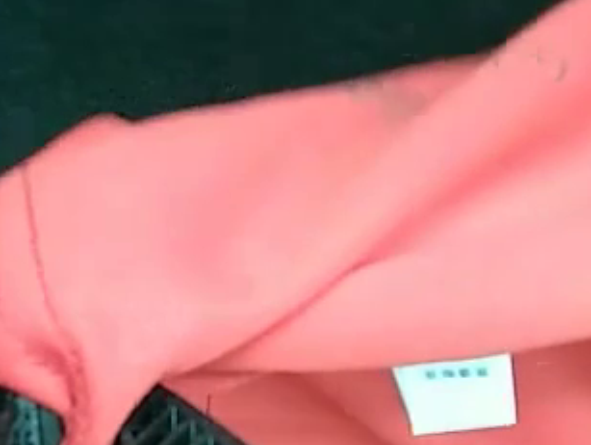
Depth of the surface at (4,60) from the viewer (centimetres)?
It's about 19.6 cm away.

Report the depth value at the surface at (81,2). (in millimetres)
Depth: 195 mm.

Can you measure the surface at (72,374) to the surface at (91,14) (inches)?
About 4.1 in, straight-line.

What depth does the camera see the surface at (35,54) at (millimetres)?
Looks like 197 mm.

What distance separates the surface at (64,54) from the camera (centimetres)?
19.8 cm from the camera.

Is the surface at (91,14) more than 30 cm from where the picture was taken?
No.

